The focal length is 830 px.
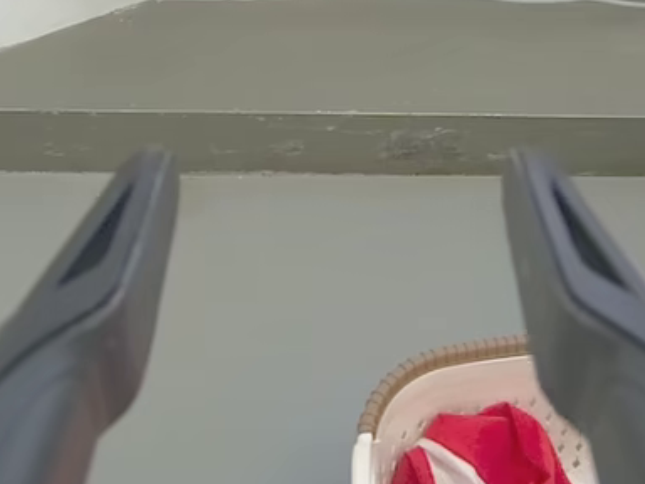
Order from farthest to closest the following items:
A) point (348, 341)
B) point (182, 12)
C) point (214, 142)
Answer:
point (182, 12) > point (214, 142) > point (348, 341)

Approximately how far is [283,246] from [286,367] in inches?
5.36

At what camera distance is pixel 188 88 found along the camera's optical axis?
822mm

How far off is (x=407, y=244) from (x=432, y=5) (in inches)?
13.66

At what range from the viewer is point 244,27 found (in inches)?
35.98

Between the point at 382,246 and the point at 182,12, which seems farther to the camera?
the point at 182,12

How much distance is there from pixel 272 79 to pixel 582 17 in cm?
38.2

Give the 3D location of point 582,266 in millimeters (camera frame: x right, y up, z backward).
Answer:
(28, -2, -89)

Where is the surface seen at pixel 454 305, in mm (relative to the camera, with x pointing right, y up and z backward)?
(112, -51, -709)

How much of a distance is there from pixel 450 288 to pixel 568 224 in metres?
0.630

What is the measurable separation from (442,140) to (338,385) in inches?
11.11

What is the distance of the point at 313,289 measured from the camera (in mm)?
720

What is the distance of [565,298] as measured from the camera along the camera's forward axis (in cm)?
8.6

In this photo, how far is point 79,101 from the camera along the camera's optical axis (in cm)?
80.1

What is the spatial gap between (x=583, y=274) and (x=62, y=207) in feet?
2.500

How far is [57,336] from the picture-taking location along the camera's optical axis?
8.2 cm

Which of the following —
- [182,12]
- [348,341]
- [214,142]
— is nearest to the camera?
[348,341]

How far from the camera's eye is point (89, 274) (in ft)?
0.295

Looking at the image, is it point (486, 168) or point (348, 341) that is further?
point (486, 168)

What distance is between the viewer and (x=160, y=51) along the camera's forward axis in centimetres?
87.2

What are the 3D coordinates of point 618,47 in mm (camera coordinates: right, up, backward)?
(326, 213, -883)

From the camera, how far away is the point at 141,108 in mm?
793

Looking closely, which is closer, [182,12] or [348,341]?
[348,341]
